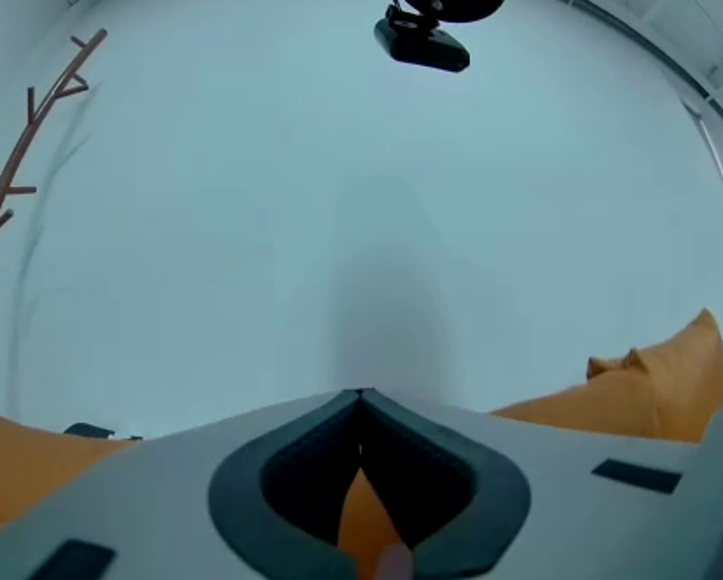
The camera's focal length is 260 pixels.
depth reading for point 556,287	0.508 m
front-most of point 234,381, point 432,168	Point 234,381
point 554,378 depth	0.481 m
point 554,378 distance from point 556,287	0.195 m
